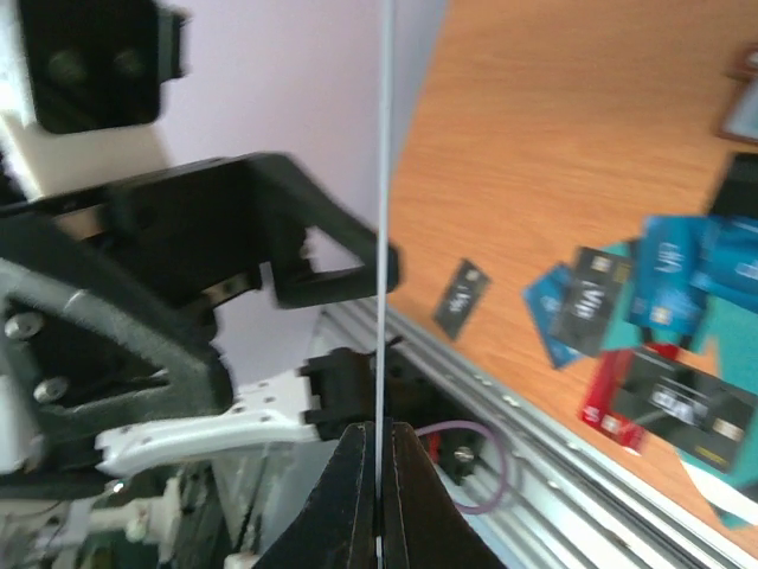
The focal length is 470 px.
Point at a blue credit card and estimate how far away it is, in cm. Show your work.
Pixel: (667, 302)
Endpoints: (664, 330), (680, 218)
Size in the image = √((680 - 664)² + (330 - 218)²) = 113 px
Actual size ≈ 8.4 cm
Depth = focal length × actual size / size in the image = 470 × 8.4 / 113 = 34.9 cm
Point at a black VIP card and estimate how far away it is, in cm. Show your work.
Pixel: (685, 406)
Endpoints: (668, 441), (701, 372)
Size in the image = √((701 - 668)² + (441 - 372)²) = 76 px
Actual size ≈ 5.3 cm
Depth = focal length × actual size / size in the image = 470 × 5.3 / 76 = 32.8 cm
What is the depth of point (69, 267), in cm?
11.2
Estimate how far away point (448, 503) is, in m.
0.062
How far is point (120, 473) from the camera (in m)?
0.424
